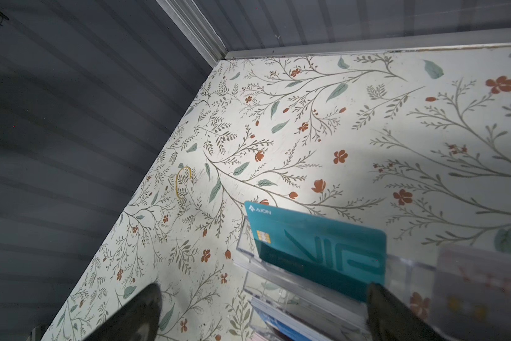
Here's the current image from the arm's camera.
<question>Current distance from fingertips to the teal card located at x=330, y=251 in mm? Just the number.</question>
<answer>43</answer>
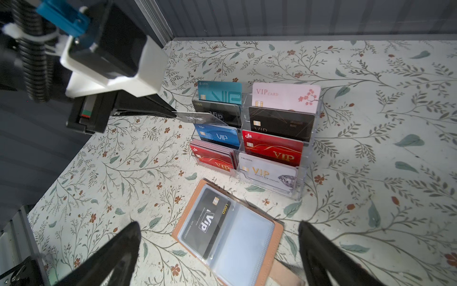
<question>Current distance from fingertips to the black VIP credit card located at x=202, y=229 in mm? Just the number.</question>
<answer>191</answer>
